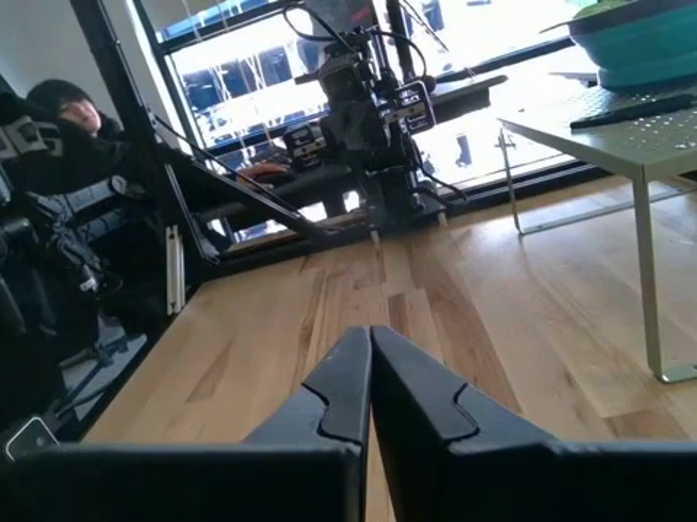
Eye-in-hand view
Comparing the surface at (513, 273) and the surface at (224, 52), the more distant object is the surface at (224, 52).
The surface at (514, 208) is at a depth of 64 centimeters.
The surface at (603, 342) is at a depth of 37 centimeters.
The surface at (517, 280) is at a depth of 50 centimeters.
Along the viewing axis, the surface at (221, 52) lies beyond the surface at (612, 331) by 309 centimeters.
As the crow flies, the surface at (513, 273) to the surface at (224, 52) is 352 centimeters.
